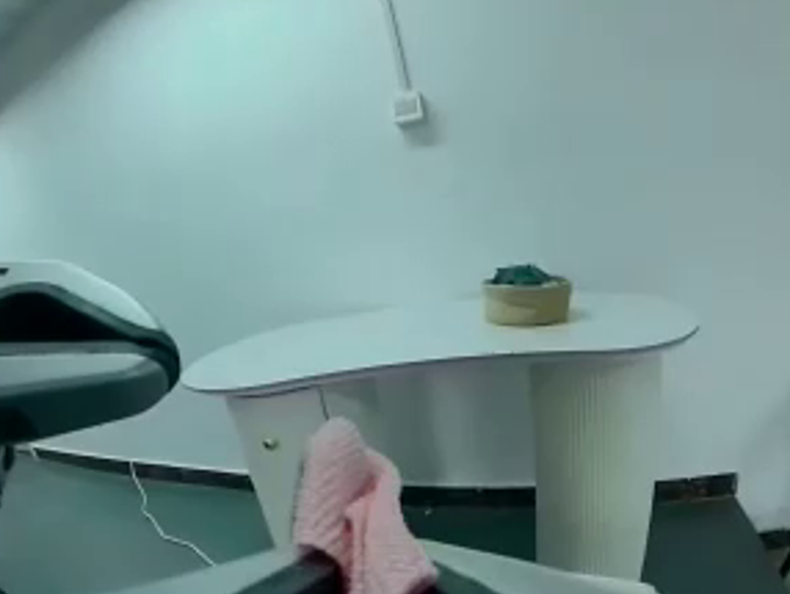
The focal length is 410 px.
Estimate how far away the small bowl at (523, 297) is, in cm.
86.8
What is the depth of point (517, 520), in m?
1.31
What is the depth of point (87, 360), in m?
0.14
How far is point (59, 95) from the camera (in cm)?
158.1
